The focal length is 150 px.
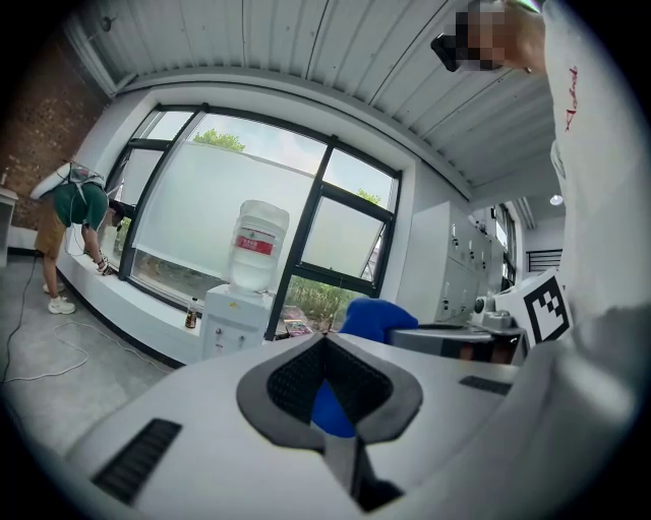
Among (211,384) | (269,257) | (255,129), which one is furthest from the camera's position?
(255,129)

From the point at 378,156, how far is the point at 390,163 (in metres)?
0.17

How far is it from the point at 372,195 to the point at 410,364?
189.8 centimetres

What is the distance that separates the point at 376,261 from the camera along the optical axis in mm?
1680

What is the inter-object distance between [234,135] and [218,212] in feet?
3.13

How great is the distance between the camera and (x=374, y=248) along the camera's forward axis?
1.71m

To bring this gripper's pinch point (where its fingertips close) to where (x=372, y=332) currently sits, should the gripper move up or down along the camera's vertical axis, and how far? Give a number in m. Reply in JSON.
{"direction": "down", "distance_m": 0.020}

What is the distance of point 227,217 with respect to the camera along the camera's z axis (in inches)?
49.95

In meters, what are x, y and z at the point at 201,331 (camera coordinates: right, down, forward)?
(-0.575, 0.338, 0.562)

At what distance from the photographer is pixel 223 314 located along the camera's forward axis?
59.5 centimetres

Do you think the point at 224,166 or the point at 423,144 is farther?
the point at 423,144

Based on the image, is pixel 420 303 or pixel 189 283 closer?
pixel 420 303

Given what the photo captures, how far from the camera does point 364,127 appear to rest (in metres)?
1.31

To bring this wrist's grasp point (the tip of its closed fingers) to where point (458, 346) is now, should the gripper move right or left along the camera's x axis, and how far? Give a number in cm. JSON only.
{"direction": "right", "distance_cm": 10.2}

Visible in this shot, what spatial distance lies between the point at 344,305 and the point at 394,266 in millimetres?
667

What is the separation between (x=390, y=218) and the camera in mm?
1627

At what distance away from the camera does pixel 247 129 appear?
4.376ft

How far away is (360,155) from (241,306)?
195.0 centimetres

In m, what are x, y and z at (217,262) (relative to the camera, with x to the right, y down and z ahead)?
(-0.993, 0.030, 1.239)

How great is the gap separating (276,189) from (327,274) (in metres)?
0.97

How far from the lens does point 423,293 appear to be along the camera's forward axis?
40.39 inches

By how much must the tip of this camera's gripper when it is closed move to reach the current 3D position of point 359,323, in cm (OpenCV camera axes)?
(2.6, 1.1, 3.5)

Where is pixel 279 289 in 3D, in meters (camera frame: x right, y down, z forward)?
(-0.398, 0.265, 1.275)

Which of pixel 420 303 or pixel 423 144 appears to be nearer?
pixel 420 303

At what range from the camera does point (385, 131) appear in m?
1.35

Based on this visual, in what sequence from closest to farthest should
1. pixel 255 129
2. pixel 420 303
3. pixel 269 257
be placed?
pixel 269 257 → pixel 420 303 → pixel 255 129

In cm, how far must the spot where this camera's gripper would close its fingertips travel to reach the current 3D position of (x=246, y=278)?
70.3
